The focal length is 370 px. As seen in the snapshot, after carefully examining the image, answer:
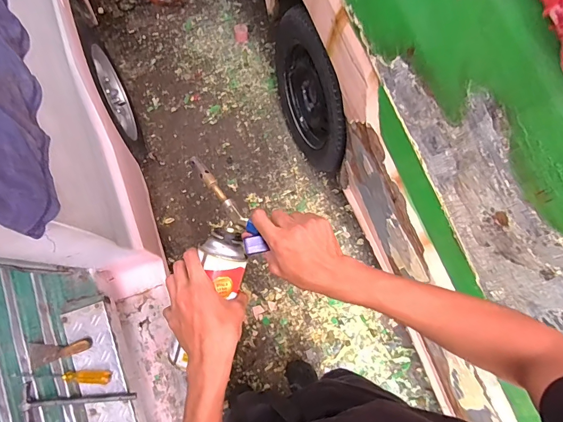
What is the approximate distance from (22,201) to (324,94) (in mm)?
965

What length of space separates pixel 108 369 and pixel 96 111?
60.9cm

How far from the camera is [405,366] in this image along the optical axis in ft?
4.460

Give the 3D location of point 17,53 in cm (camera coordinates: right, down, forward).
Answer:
(-39.0, -23.2, 53.6)

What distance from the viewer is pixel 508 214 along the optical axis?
631mm

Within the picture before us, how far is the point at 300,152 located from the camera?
1589 mm

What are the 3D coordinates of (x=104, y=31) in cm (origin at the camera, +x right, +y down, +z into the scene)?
(-81.0, -81.8, 168.3)

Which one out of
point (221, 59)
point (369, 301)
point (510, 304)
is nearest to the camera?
point (369, 301)

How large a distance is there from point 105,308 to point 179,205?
676 millimetres

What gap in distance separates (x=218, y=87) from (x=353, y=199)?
2.700ft

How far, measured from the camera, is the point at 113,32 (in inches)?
66.46

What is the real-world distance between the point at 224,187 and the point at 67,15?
2.564 ft

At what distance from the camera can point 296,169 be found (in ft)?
5.141

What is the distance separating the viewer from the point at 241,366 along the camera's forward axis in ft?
4.360

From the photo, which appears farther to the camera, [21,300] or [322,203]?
[322,203]

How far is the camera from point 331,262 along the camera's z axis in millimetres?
446

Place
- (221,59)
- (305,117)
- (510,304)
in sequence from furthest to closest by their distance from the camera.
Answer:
(221,59) > (305,117) > (510,304)

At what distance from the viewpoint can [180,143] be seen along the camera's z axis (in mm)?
1559

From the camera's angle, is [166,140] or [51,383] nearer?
[51,383]

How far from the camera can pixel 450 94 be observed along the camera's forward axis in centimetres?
66.3

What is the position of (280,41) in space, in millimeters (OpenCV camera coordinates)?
(-10, -612, 1377)

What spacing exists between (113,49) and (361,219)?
4.386 ft
